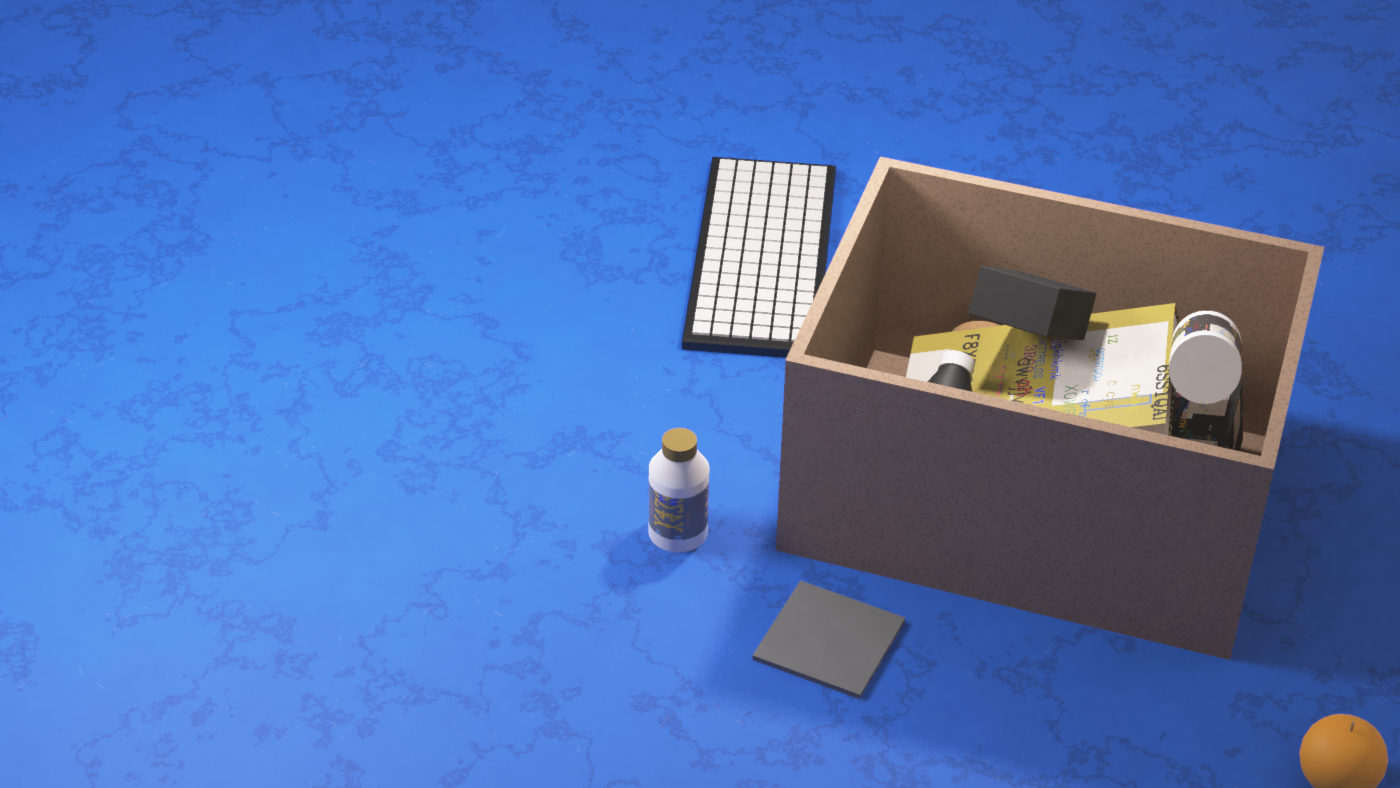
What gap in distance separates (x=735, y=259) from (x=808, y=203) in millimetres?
120

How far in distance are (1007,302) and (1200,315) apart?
0.536 ft

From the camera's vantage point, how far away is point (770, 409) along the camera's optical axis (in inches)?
92.23

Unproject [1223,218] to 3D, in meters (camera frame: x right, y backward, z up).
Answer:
(0.537, -2.576, 0.180)

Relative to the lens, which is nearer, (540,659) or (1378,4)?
(540,659)

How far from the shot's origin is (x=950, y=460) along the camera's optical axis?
2070mm

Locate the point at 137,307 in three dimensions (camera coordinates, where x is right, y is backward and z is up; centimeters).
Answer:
(-54.7, -243.9, 8.4)

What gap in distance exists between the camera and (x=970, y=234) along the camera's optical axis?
2.28 meters

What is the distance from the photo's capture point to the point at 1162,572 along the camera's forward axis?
2.08m

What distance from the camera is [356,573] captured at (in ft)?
7.13

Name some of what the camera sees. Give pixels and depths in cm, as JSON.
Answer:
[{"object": "tile", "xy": [829, 639], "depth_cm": 211.6}, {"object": "keyboard", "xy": [758, 255], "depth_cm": 248.9}]

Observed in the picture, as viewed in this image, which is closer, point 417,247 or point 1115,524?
point 1115,524

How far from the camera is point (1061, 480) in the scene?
2046 millimetres

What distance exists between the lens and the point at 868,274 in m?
2.28

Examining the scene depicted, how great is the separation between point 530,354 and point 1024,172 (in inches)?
23.11

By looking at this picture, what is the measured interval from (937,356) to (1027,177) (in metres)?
0.45

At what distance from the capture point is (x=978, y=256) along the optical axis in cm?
229.4

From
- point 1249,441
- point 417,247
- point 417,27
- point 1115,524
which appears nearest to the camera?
point 1115,524
